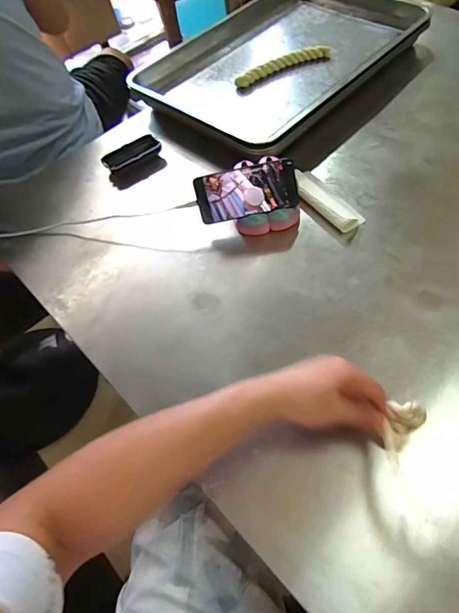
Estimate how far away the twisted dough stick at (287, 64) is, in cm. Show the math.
Edges: (234, 83), (330, 48)
True span across the line of sight: about 22.1 cm
Span in the image = sqrt((330 - 234)^2 + (83 - 48)^2) = 102 px
Focal length: about 390 px
Depth = focal length * true span / span in the image = 390 * 22.1 / 102 = 84.5 cm
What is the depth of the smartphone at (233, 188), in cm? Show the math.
Edges: (196, 202), (295, 180)
True span across the line of sight: about 16.2 cm
Span in the image = sqrt((295 - 196)^2 + (202 - 180)^2) = 101 px
Depth = focal length * true span / span in the image = 390 * 16.2 / 101 = 62.6 cm
